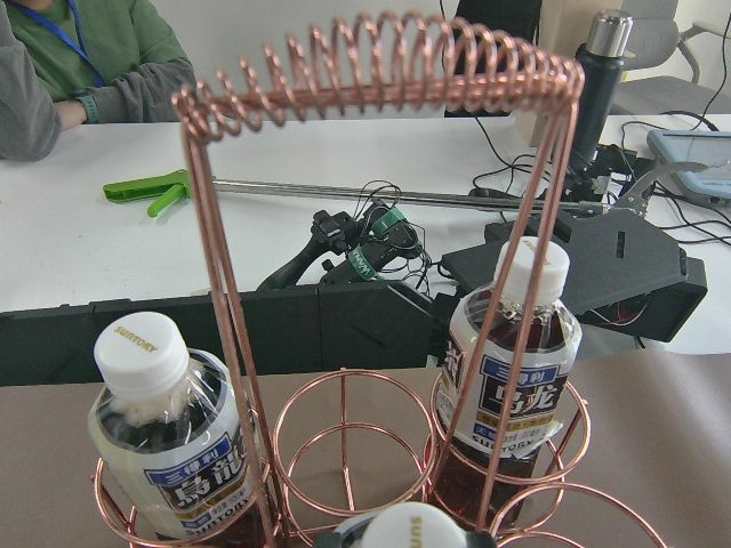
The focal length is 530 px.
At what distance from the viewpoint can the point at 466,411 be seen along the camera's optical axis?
0.891 feet

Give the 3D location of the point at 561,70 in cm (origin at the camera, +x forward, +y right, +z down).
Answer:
(12.2, 4.5, -4.8)

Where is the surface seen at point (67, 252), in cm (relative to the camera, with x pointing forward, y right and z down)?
(71.8, -40.3, -3.3)

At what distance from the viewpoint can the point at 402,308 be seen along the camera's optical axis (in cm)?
48.1

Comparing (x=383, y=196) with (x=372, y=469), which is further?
(x=383, y=196)

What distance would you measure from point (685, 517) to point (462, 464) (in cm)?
19.8

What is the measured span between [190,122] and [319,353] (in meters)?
0.402

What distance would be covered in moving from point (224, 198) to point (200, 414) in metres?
0.654

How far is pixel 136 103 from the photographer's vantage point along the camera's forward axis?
1049 mm

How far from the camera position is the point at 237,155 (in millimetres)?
924

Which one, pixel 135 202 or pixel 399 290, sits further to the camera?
pixel 135 202

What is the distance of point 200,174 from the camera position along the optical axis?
4.79 inches

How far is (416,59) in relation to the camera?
120mm

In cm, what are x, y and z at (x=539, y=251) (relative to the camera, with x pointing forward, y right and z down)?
(15.1, 4.9, -0.7)

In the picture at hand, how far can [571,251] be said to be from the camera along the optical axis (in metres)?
0.545

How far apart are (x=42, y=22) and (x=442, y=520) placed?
117.2 cm

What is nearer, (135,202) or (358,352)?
(358,352)

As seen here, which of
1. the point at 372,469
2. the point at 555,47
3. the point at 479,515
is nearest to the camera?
the point at 479,515

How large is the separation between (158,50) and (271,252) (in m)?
0.670

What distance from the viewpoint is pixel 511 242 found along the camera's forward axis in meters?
0.173

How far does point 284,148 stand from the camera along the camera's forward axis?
94.5 cm

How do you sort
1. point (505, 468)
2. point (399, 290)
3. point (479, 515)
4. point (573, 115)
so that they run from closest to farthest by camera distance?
point (573, 115) → point (479, 515) → point (505, 468) → point (399, 290)

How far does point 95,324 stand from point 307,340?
0.179 m
